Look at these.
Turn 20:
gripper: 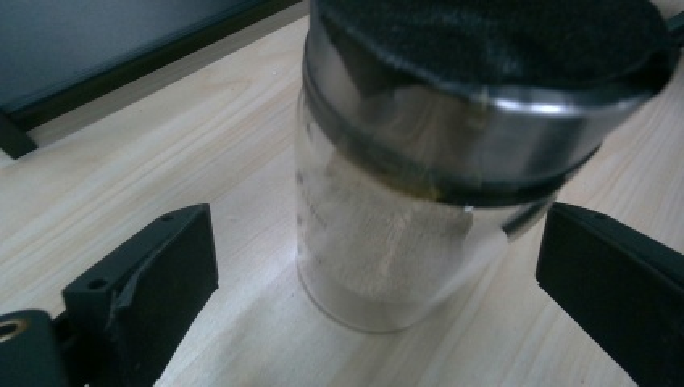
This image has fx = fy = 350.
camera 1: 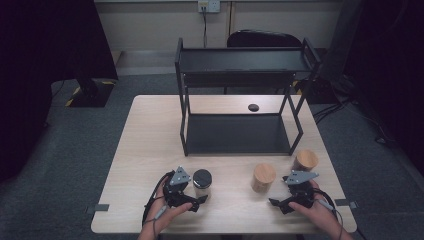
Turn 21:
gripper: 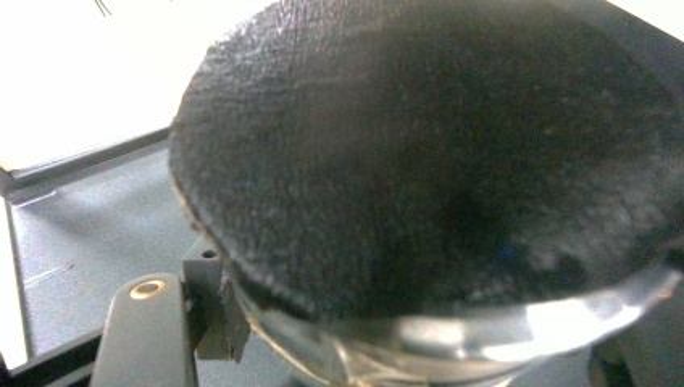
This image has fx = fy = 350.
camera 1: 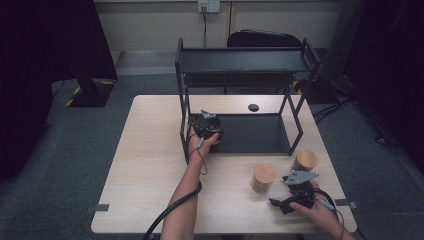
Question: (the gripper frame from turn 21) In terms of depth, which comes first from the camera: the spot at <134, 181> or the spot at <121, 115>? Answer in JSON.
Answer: {"answer": "spot at <134, 181>"}

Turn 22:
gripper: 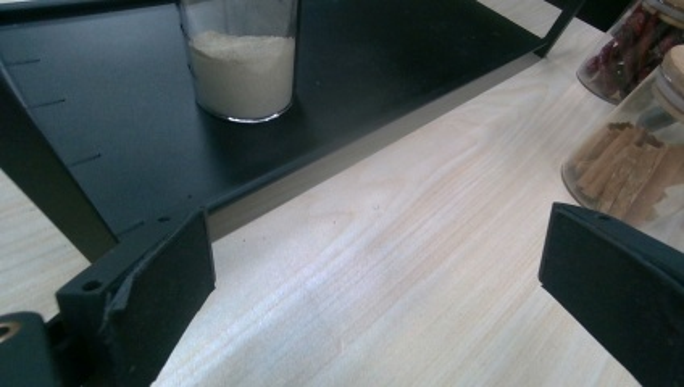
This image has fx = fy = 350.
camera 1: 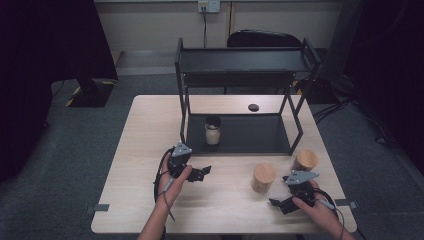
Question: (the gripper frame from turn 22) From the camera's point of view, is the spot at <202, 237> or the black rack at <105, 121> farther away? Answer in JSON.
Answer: {"answer": "black rack at <105, 121>"}

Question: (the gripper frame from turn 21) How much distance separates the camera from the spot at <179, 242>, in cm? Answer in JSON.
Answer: {"answer_cm": 14.3}

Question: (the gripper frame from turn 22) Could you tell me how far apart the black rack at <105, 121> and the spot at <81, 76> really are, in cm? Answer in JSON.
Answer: {"answer_cm": 4.2}

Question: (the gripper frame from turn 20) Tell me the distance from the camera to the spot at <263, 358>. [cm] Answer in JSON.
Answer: {"answer_cm": 12.0}

